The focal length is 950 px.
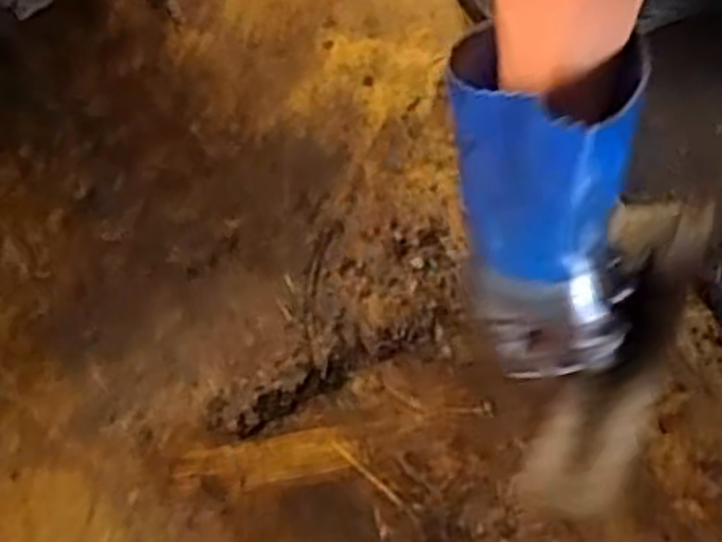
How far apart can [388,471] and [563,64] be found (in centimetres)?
28.2

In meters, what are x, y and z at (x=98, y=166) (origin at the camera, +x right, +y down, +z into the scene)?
(-0.175, -0.070, 0.651)

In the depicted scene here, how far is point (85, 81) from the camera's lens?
0.67 meters

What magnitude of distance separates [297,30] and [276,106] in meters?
0.06

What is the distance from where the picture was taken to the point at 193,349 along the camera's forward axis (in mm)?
605

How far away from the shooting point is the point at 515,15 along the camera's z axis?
0.39 meters

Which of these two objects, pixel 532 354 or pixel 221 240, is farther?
pixel 221 240

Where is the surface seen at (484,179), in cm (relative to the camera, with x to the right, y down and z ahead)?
(5.8, -4.3, 43.9)

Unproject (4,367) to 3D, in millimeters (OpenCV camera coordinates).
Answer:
(-222, 60, 609)

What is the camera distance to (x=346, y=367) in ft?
1.94

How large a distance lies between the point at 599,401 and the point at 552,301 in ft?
0.29

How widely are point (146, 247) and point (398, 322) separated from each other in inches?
6.79

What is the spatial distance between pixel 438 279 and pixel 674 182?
7.23 inches

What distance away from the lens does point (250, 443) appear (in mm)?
583

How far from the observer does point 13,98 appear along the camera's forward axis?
2.186ft

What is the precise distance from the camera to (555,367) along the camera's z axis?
0.53 meters

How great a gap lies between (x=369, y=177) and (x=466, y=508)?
223 mm

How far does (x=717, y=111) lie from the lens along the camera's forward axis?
64.1 centimetres

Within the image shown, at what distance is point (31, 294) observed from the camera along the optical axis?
0.62m

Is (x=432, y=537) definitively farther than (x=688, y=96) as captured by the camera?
No

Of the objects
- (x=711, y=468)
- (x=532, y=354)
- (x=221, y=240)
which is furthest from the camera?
(x=221, y=240)

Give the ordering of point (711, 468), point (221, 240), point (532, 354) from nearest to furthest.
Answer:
point (532, 354), point (711, 468), point (221, 240)

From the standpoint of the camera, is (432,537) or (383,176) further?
(383,176)
